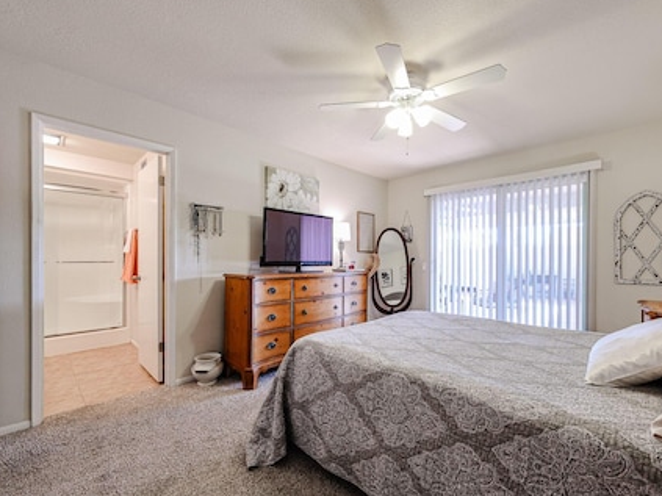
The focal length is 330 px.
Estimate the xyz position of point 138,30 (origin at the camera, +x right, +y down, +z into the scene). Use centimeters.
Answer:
(-108, -124, 199)

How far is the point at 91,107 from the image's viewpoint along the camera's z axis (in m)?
2.54

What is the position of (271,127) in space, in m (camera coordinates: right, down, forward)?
(-0.56, -1.16, 3.28)

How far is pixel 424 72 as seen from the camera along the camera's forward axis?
222 cm

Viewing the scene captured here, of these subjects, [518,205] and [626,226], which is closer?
[626,226]

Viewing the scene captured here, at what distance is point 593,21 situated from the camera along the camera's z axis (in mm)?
1710

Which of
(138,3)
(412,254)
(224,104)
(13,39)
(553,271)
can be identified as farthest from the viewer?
(412,254)

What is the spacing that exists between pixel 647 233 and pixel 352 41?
3193 millimetres

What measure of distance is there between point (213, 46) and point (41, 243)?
1752 mm

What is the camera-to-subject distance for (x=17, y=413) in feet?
7.26

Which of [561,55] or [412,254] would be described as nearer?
[561,55]

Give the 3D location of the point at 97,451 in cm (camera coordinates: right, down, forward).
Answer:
(-134, 119, 194)

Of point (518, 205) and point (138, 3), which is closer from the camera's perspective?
point (138, 3)

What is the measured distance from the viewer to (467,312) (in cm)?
411

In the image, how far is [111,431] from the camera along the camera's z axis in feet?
7.08

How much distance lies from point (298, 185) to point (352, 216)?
1006 mm

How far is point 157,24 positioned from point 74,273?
3.70 metres

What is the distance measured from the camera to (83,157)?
13.5ft

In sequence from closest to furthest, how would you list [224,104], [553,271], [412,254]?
[224,104] < [553,271] < [412,254]

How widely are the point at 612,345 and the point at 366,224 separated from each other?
3646 mm

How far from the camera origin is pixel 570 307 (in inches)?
130

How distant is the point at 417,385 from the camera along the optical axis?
130 centimetres

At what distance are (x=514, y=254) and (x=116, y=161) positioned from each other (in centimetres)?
503
